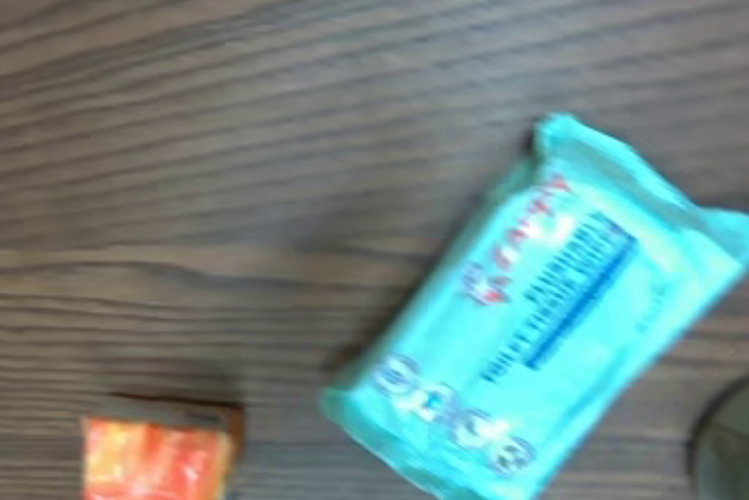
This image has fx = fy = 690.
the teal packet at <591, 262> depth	20.1 centimetres
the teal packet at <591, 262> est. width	6.9 centimetres
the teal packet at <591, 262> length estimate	12.3 centimetres
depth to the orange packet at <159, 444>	23.1 centimetres
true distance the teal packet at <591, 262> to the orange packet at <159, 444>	14.9 centimetres
